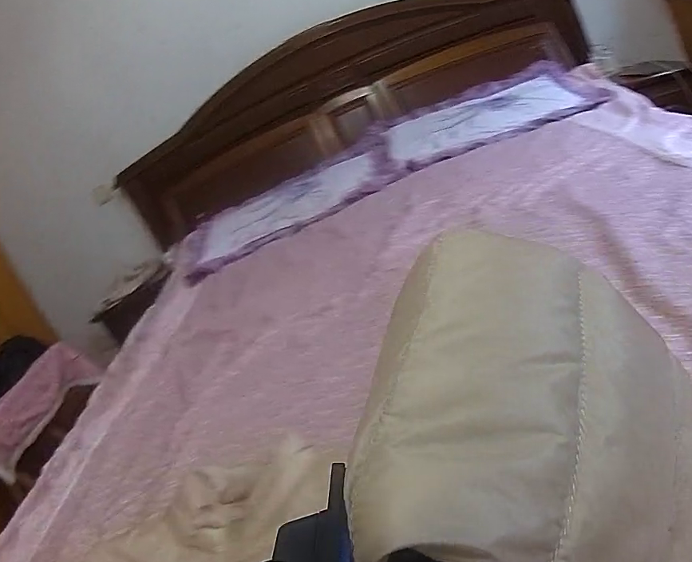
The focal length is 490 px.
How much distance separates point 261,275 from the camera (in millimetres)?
1229

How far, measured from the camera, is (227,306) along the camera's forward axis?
1159mm

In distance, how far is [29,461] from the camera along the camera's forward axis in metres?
1.57

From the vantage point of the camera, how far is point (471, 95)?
5.596 ft

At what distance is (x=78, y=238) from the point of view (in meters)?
2.24

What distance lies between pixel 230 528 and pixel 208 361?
515 millimetres

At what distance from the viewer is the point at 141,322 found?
1469 mm

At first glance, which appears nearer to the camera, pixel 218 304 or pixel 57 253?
pixel 218 304

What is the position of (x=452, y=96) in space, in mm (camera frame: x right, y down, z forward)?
(400, -719, 1784)

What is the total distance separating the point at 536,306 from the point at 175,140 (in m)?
2.14

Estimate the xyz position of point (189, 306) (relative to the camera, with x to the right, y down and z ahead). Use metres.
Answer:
(-0.452, 0.064, 1.379)

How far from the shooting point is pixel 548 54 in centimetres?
169.5

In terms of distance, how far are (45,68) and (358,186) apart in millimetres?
1719

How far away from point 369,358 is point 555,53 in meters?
1.68

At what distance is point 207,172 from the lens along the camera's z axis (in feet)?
6.56

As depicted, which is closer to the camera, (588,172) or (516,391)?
(516,391)

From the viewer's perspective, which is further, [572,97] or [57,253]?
[57,253]
